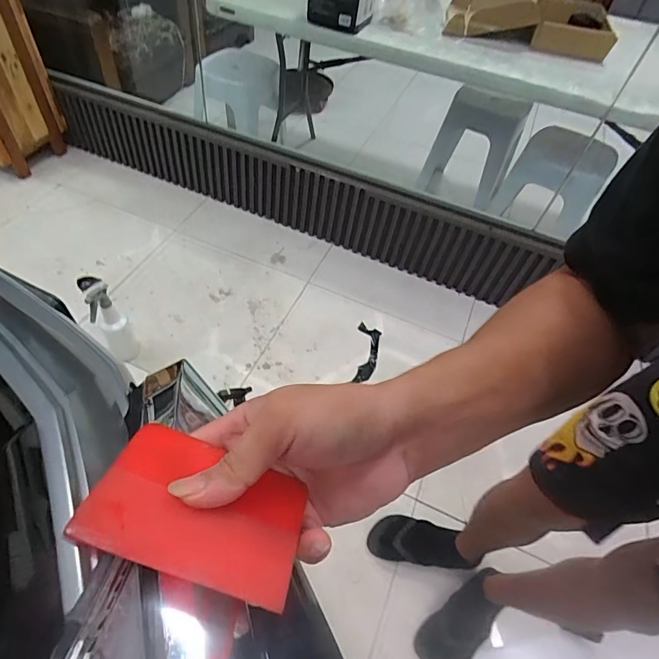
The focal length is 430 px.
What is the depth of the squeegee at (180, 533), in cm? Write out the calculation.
Edges: (78, 507), (290, 582)
Physical size ≈ 11.4 cm
Size in the image = sqrt((290 - 78)^2 + (582 - 507)^2) = 225 px
Distance from the camera = focal length * physical size / size in the image = 430 * 11.4 / 225 = 21.8 cm
